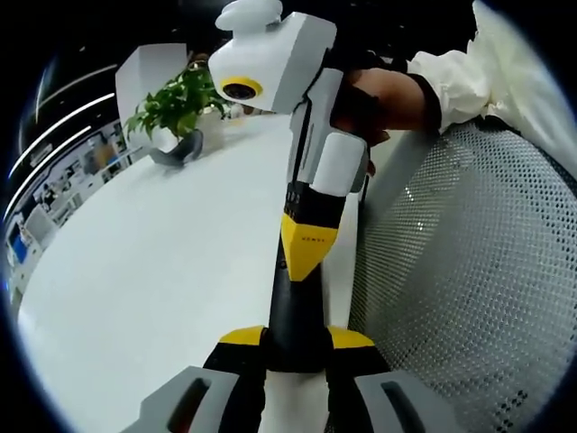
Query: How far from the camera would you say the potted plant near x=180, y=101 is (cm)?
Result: Roughly 37 cm.
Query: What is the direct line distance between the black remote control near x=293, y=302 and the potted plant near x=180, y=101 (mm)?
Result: Roughly 591 mm.
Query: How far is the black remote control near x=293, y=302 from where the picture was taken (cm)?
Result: Roughly 12 cm.
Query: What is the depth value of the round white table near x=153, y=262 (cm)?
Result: Roughly 18 cm.
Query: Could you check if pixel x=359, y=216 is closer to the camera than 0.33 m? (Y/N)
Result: Y.
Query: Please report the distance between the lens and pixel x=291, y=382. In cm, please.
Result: Roughly 10 cm.
